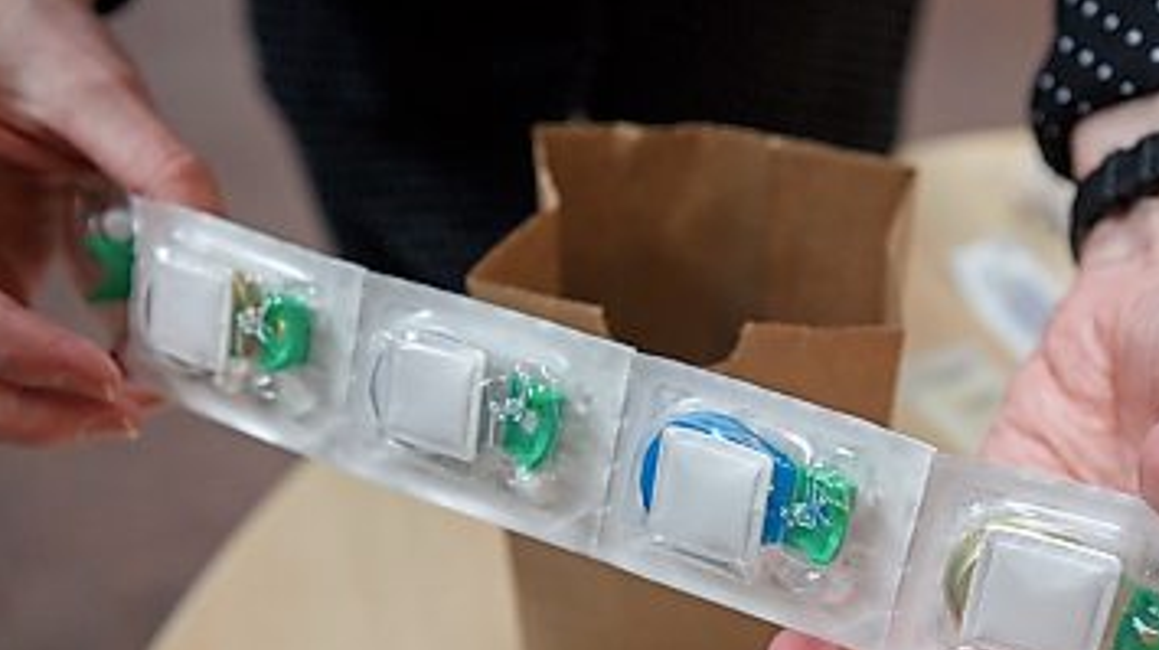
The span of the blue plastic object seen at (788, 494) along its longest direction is 4.9 cm.
